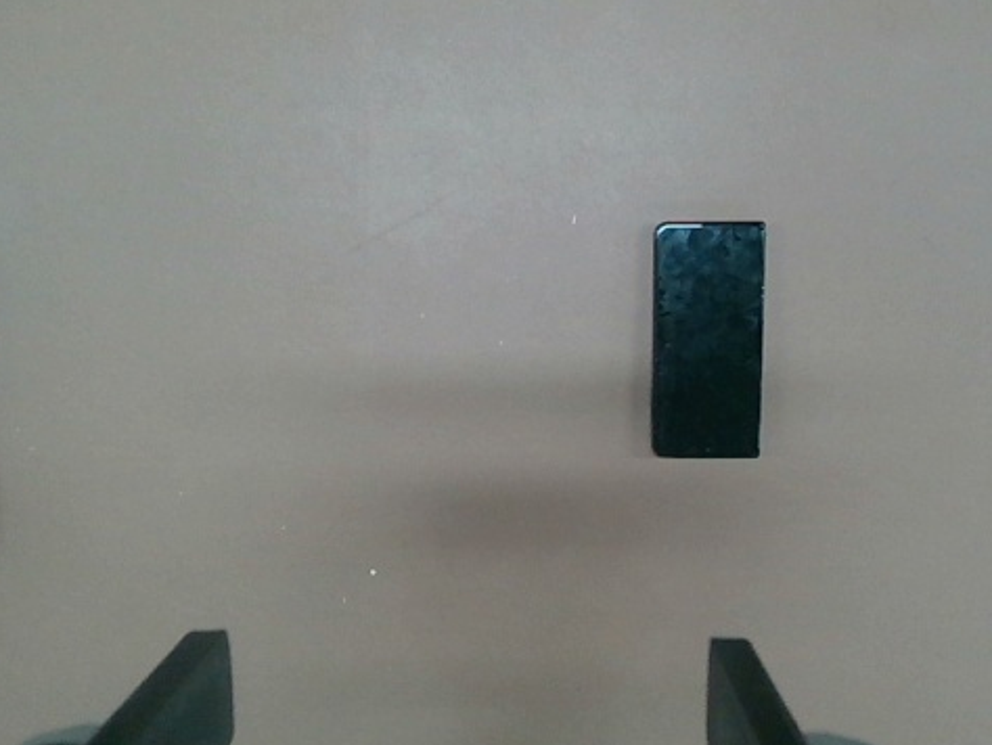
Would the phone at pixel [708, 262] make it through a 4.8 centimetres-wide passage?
nope
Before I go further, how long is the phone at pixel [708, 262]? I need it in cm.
approximately 15.4 centimetres
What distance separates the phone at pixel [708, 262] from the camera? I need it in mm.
approximately 524 millimetres
